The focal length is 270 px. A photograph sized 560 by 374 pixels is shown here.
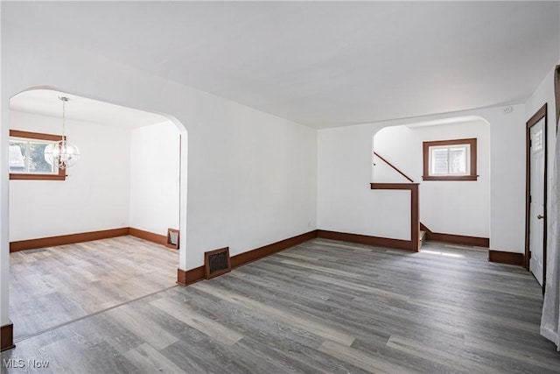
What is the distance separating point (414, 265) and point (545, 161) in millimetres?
2104

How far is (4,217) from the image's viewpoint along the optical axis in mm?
2033

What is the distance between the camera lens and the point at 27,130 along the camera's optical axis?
5.12 metres

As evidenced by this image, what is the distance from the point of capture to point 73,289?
3.24 metres

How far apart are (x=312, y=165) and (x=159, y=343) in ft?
15.2

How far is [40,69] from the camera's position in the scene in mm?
2213

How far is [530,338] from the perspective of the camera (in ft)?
7.34

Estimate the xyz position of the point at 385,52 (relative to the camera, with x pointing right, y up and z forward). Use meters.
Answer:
(0.95, 1.21, 2.42)

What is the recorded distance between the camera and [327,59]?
8.45ft

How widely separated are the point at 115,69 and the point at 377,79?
2.78 m

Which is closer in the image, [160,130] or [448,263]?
[448,263]

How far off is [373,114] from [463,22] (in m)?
2.78

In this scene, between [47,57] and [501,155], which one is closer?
[47,57]

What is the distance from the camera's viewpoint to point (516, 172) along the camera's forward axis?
4.13 meters

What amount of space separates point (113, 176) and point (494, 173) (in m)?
7.51

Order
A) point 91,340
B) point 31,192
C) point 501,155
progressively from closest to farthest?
point 91,340 → point 501,155 → point 31,192

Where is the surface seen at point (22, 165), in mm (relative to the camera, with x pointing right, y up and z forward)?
(-4900, 399, 5133)

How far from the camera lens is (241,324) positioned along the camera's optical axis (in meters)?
2.47

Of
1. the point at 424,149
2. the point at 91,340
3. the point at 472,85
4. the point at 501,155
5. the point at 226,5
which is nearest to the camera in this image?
the point at 226,5

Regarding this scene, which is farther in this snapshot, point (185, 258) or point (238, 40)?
point (185, 258)

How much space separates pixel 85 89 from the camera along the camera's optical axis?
249 centimetres

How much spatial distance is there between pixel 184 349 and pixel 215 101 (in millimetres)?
2982

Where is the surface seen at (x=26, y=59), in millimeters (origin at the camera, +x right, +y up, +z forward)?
(-2001, 1009, 2133)
